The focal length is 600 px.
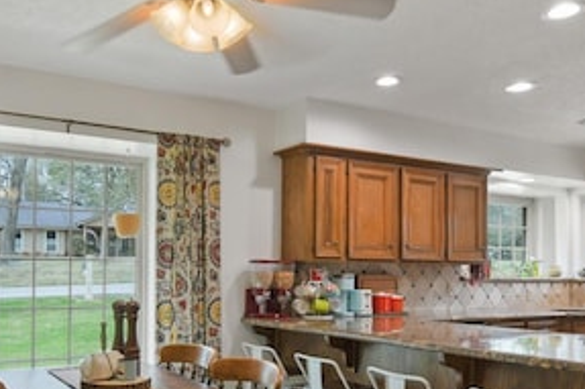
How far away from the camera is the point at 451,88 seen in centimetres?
438

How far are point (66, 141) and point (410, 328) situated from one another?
249 centimetres

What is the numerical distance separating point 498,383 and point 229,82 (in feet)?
8.09

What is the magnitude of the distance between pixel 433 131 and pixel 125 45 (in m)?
2.81

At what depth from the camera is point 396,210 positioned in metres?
4.91

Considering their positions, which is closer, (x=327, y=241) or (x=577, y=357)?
(x=577, y=357)

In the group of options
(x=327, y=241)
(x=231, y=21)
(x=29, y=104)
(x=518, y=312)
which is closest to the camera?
(x=231, y=21)

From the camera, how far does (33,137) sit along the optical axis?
3766 mm

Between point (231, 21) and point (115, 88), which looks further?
point (115, 88)

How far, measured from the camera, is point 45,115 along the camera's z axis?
3.69 metres

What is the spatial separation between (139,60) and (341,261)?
7.03 ft

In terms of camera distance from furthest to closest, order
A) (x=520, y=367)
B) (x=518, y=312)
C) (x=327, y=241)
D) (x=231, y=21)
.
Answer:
(x=518, y=312) > (x=327, y=241) > (x=520, y=367) > (x=231, y=21)

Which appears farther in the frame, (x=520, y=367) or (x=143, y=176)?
(x=143, y=176)

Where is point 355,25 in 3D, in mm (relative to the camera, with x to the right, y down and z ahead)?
(298, -831, 3250)

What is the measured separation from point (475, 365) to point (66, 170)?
283 centimetres

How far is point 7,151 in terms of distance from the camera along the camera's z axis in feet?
12.4

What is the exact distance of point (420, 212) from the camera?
5.08 m

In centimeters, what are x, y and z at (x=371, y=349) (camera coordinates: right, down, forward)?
(49, 98, 371)

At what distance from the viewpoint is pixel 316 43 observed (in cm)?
347

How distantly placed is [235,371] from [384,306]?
2.42m

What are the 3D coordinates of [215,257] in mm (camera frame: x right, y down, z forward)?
(-554, 453, 4146)

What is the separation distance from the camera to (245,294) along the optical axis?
4.37 meters

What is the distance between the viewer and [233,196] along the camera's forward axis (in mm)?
4443
